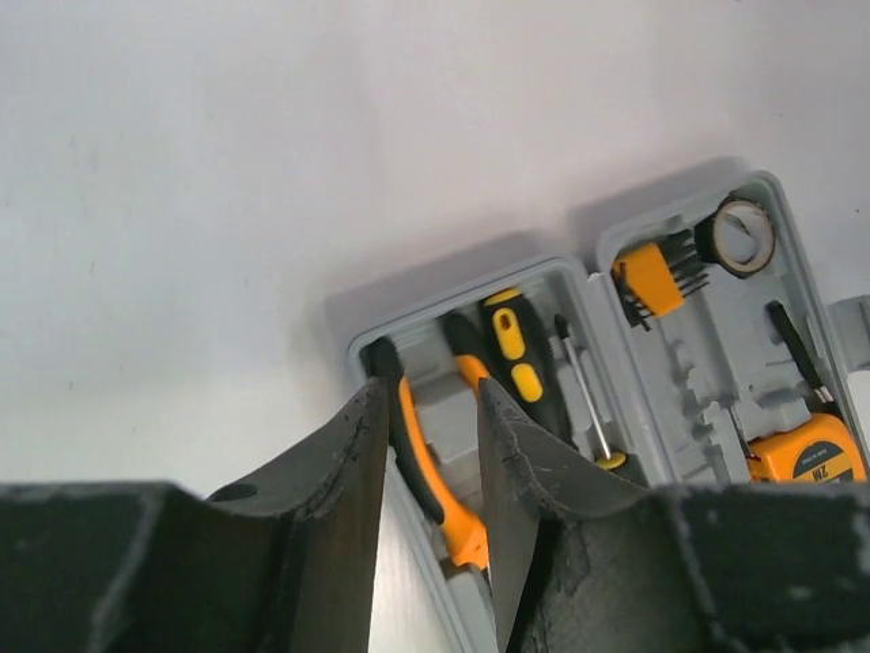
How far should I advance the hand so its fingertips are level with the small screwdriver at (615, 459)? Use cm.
approx. 3.1 centimetres
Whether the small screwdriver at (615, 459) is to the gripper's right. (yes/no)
yes
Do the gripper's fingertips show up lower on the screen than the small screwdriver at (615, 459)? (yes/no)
no
